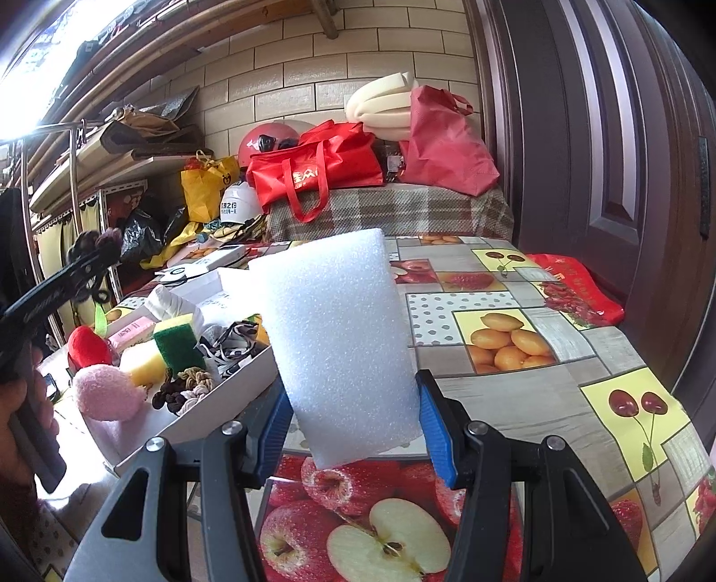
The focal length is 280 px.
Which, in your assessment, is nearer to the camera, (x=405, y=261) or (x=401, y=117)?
(x=405, y=261)

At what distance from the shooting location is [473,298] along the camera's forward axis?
36.2 cm

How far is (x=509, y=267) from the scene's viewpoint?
45.2 cm

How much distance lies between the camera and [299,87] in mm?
869

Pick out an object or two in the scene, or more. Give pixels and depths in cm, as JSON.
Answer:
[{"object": "table", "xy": [514, 407], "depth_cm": 18.9}, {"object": "white tray", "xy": [215, 394], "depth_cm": 17.2}]

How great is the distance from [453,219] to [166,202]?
1.253 metres

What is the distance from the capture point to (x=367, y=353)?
9.9 cm

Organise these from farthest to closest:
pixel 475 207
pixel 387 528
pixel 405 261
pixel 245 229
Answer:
pixel 245 229, pixel 475 207, pixel 405 261, pixel 387 528

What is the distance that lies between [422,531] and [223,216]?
104.3 cm

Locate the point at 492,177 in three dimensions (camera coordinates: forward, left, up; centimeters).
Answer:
(60.5, -36.3, 33.2)

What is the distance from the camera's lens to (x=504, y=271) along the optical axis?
1.441ft

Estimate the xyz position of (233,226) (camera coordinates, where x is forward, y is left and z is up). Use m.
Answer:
(0.884, 0.425, 0.271)

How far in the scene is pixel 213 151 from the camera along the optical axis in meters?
1.012

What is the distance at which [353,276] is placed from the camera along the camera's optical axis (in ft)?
0.320

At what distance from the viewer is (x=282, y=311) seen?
9.3 centimetres

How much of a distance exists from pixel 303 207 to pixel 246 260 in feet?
0.904

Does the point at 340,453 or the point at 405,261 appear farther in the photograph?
the point at 405,261

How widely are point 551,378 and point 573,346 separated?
0.068 meters
